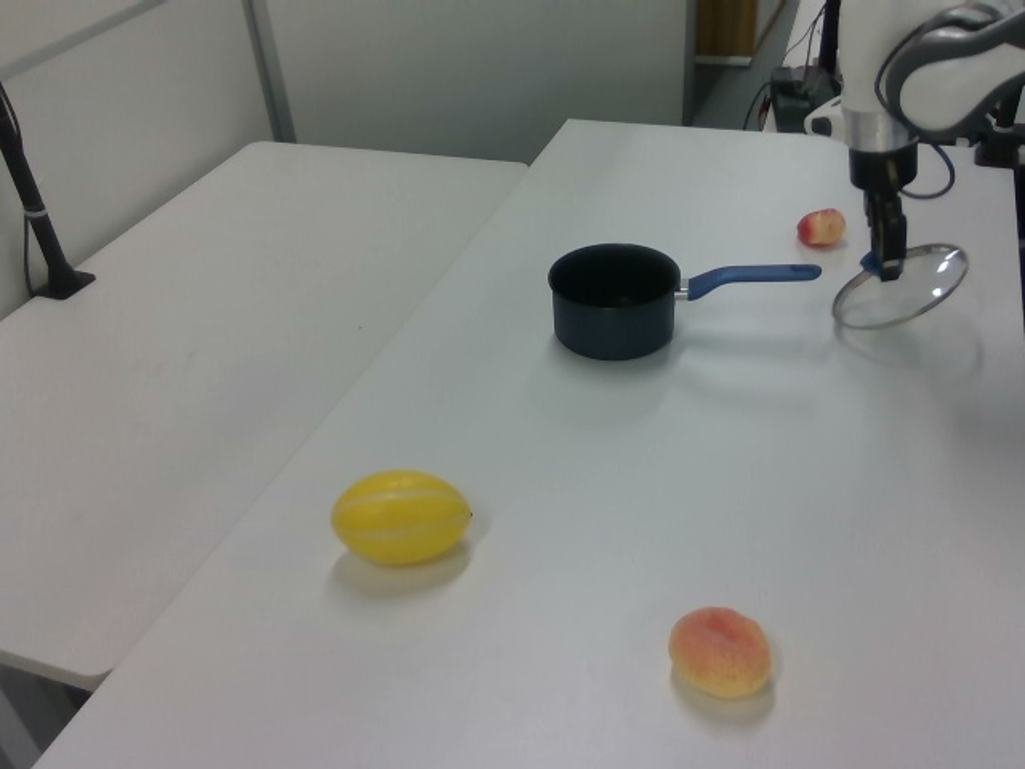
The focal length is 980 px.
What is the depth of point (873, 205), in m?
1.165
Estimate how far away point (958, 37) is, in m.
0.935
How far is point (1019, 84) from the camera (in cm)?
90.6
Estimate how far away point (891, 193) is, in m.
1.132
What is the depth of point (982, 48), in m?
0.903
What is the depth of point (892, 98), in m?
0.972
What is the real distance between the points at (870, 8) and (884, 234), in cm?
25.6
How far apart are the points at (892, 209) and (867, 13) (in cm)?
23.3
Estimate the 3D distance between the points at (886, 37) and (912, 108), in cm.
11.0
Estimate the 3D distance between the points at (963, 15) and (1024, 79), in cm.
11.5
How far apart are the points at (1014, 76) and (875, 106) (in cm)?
17.8
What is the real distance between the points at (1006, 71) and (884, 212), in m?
0.257
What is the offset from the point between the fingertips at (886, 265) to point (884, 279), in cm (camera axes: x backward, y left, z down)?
2.7, 1.2, 2.1
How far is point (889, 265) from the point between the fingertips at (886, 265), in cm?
5.1
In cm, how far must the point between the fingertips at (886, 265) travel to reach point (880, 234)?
7.5
